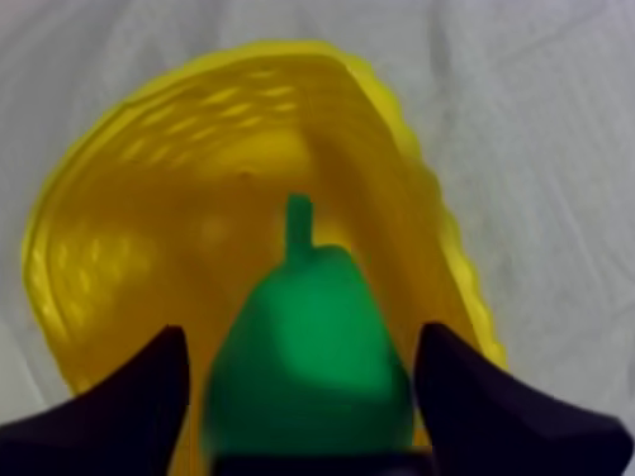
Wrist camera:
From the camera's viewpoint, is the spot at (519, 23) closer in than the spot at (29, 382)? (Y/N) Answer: Y
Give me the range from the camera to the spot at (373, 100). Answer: approximately 17.8 cm
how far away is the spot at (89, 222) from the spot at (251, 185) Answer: approximately 10.5 cm
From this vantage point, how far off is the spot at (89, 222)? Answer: approximately 24.5 cm
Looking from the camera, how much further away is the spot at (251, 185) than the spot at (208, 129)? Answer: approximately 5.0 cm
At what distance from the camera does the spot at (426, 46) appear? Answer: approximately 28.1 cm
